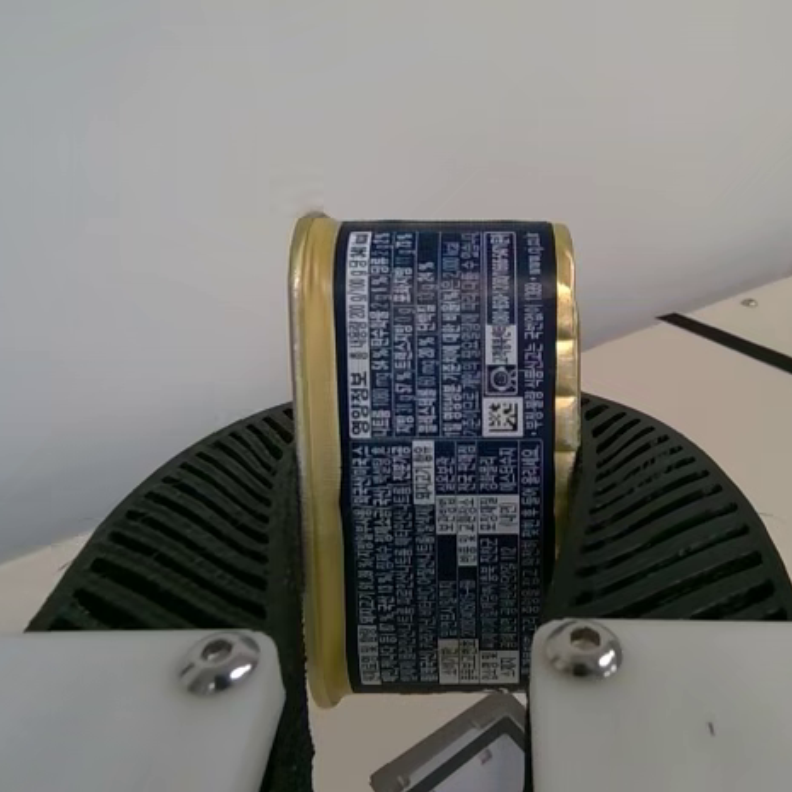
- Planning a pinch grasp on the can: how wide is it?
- I'd estimate 4.4 cm.
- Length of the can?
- Somewhere around 7.8 cm.
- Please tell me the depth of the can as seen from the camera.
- 10.4 cm, roughly.
